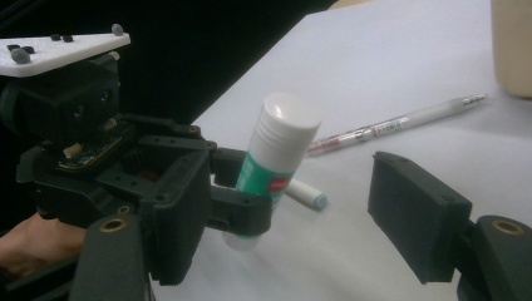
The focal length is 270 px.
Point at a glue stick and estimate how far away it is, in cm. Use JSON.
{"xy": [289, 122], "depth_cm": 10.7}
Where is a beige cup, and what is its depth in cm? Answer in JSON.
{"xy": [508, 47], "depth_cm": 16.6}
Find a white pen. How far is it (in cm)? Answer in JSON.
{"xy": [454, 105], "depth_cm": 20.8}
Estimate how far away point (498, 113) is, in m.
0.19
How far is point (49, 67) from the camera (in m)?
0.12
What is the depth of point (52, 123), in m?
0.13
